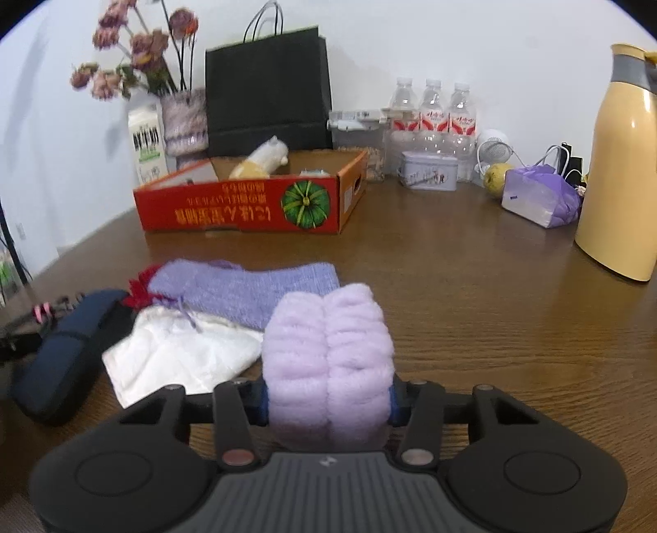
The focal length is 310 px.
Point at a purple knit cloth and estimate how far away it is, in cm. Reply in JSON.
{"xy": [255, 287], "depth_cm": 23.8}
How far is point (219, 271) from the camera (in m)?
0.238
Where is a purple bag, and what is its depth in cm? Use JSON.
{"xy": [542, 197], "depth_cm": 35.9}
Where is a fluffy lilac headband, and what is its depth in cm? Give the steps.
Pixel: (329, 349)
Opposite edges: (262, 369), (394, 365)
Span in pixels = sqrt((394 - 262)^2 + (369 - 365)^2) = 132 px
Physical span ≈ 4.7 cm
Distance = focal length * physical span / span in pixels = 310 * 4.7 / 132 = 11.0 cm
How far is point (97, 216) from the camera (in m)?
0.822
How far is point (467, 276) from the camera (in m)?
0.264
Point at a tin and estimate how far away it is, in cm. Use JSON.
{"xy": [429, 170], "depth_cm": 50.3}
